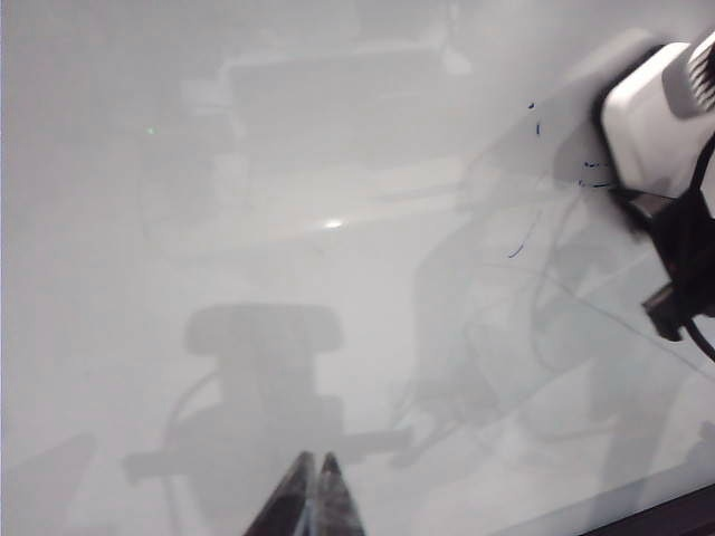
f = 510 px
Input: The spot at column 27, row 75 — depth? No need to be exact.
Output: Somewhere near 0.18 metres.
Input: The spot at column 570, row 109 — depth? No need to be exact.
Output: Somewhere near 0.24 metres.
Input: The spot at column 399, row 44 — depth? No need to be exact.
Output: Somewhere near 0.21 metres.
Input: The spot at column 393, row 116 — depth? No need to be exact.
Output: Somewhere near 0.22 metres.
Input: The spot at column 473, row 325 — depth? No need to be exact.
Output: Somewhere near 0.29 metres.
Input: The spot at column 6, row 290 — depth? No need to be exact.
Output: Somewhere near 0.21 metres.
